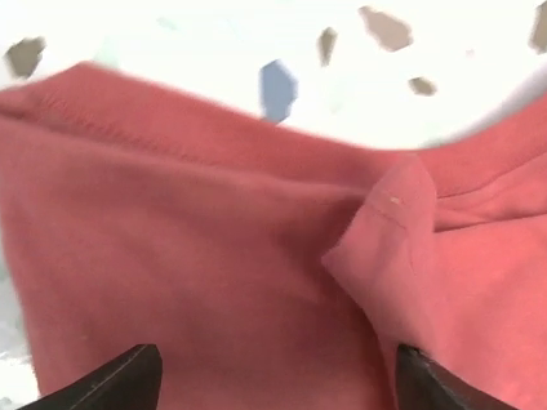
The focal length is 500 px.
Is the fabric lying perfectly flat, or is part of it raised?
Part of it is raised up in a fold.
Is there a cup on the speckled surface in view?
No, there is no cup
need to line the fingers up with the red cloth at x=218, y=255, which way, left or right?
Left.
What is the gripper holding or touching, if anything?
Possibly the red cloth
